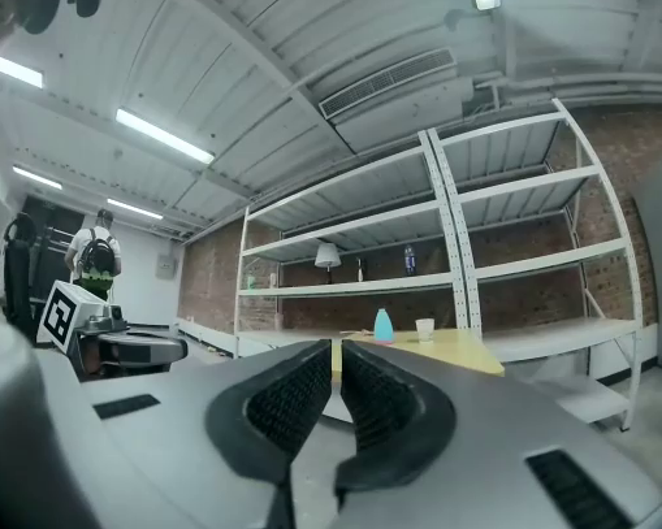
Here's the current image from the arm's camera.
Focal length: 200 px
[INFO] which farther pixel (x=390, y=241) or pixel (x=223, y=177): pixel (x=223, y=177)
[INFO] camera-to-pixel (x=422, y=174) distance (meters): 1.37
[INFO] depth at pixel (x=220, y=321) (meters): 3.22
